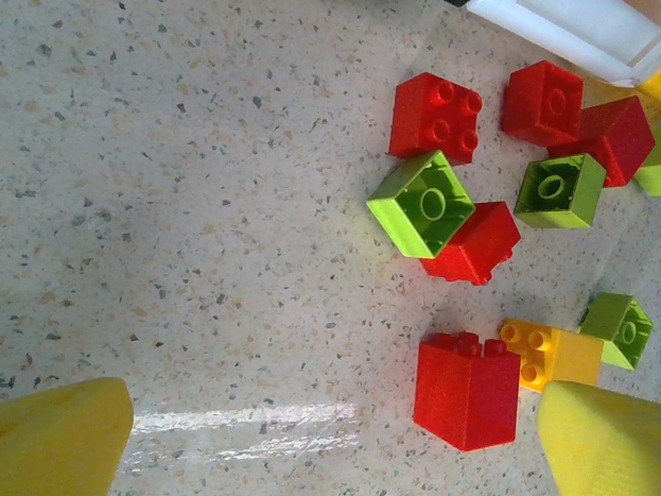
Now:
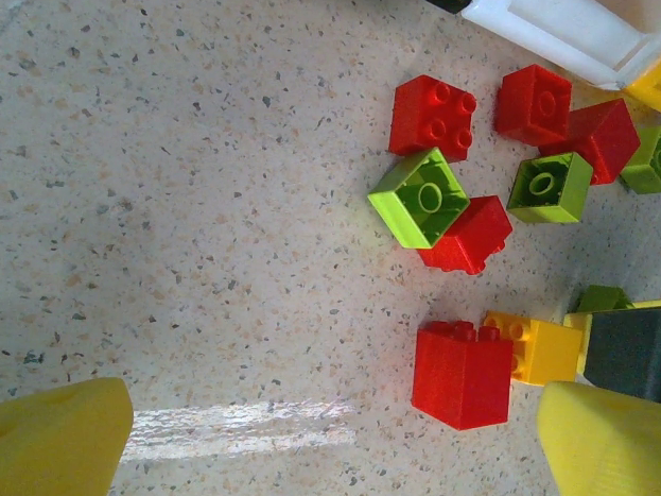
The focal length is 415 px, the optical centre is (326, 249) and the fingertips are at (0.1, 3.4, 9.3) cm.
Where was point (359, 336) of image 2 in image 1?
[357, 350]
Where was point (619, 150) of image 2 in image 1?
[632, 150]
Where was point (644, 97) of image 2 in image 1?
[659, 94]
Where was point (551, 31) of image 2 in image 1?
[562, 25]
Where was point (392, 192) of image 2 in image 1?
[392, 199]
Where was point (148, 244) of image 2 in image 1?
[128, 257]
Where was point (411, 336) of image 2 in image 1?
[413, 349]
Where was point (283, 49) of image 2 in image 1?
[275, 45]
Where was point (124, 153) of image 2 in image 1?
[102, 159]
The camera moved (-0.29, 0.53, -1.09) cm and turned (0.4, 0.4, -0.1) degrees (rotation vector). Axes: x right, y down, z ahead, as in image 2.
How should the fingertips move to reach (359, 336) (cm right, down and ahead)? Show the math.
Same point in image 1: (357, 350)
Lens distortion: small
Without the rotation = (357, 350) rotated by (-0.4, -0.4, 0.1) degrees = (354, 353)
Parallax in y = 353 - 336 = 17 px
Pixels from centre = 353 - 249 = 104 px
Depth = (focal length * move down - pixels from centre * move ahead) / parallax = (415 * 0.53 - 104 * (-1.09)) / 17 = (219.95 - (-113.36)) / 17 = 333.31 / 17 = 19.6 cm
Right of the camera = (x - centre x) * depth / focal length = (359 - 326) * 19.6 / 415 = 1.6 cm
Down from the camera = (y - centre y) * depth / focal length = (336 - 249) * 19.6 / 415 = 4.1 cm
From the fingertips = (right, down, depth) - fingertips = (1.6, 4.1, 19.6) - (0.1, 3.4, 9.3) = (1.5, 0.7, 10.3) cm
Would closing now pinch that exact spot? no
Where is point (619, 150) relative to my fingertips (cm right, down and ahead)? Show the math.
Same point in image 1: (632, 150)
Lens distortion: small
Without the rotation = (632, 150) rotated by (-0.4, -0.4, 0.1) degrees = (627, 154)
Parallax in x = 627 - 619 = 8 px, too small to triangulate
Estimated depth ≈ 22.8 cm
Right of the camera ≈ 16.3 cm
Down from the camera ≈ -5.5 cm
From the fingertips = (right, down, depth) - fingertips = (16.3, -5.5, 22.8) - (0.1, 3.4, 9.3) = (16.2, -8.9, 13.5) cm
Would closing now pinch that exact spot? no
